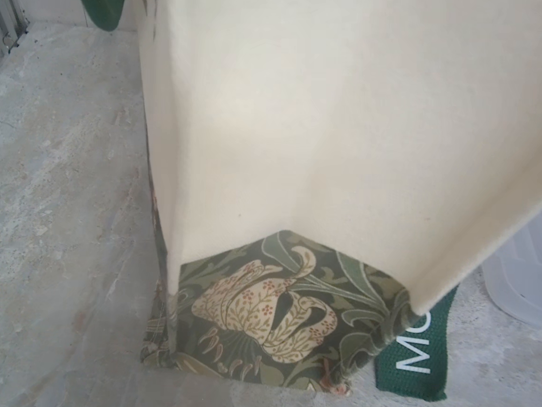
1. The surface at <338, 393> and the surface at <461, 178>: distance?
129 mm
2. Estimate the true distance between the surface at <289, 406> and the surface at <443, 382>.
90 mm
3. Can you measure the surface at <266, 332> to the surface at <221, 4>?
144 mm
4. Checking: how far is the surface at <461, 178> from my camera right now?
100 mm
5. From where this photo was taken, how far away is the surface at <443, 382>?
193 mm
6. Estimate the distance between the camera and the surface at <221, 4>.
70 mm
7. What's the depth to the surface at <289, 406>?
169 mm
